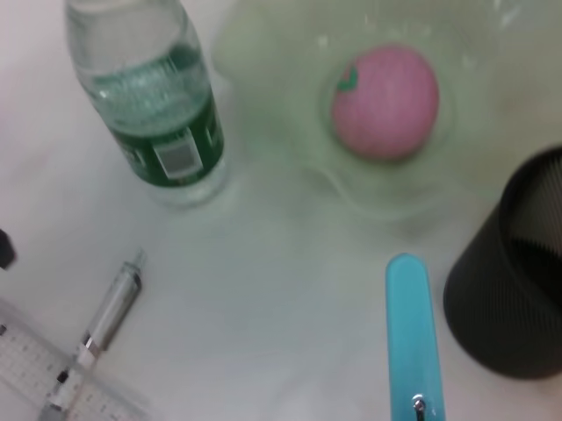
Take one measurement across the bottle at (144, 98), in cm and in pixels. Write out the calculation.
Real size ≈ 5.6 cm
Endpoints: (97, 112), (209, 80)
Size in the image = sqrt((209 - 97)^2 + (112 - 80)^2) = 116 px
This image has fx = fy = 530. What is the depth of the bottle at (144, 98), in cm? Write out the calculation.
Distance = focal length * real size / size in the image = 530 * 5.6 / 116 = 25.6 cm
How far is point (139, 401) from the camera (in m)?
0.286
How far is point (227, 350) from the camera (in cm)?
29.6
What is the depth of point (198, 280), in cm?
31.5
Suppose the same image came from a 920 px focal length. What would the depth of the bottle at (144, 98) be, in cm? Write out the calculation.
Distance = focal length * real size / size in the image = 920 * 5.6 / 116 = 44.4 cm
